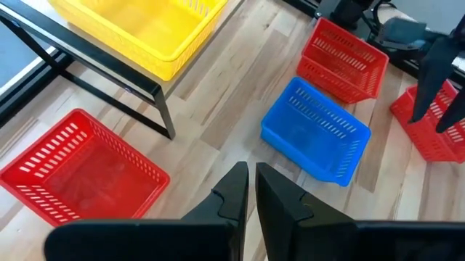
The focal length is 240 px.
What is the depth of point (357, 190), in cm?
40.1
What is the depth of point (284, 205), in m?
0.066
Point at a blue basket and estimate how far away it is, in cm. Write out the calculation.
Position in the image: (312, 130)
Opposite edges: (297, 163), (338, 106)
Size in the image = sqrt((338 - 297)**2 + (163 - 106)**2) = 70 px
Real size ~ 11.7 cm
Depth = focal length * real size / size in the image = 240 * 11.7 / 70 = 40.1 cm
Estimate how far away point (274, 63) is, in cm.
46.0
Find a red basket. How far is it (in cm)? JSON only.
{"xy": [81, 177], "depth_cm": 31.9}
